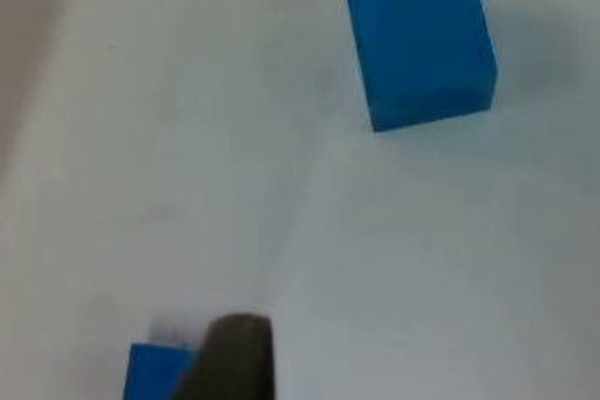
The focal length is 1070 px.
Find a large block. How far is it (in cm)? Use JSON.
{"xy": [422, 41], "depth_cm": 39.9}
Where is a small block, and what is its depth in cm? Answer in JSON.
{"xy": [156, 381], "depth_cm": 39.1}
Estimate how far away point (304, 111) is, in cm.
44.8
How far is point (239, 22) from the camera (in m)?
0.46
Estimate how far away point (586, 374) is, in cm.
40.4
